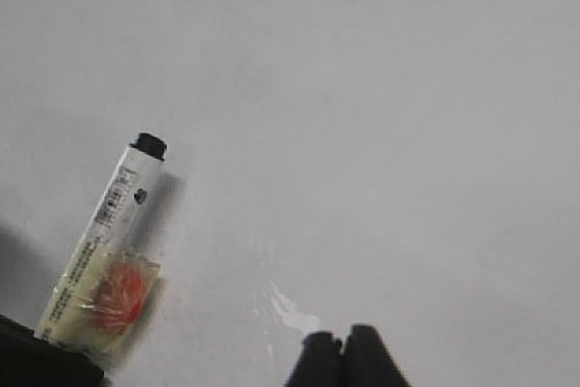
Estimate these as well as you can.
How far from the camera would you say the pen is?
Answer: Approx. 29.6 cm.
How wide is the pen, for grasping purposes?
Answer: Approx. 1.7 cm.
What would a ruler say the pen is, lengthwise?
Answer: Approx. 9.6 cm.
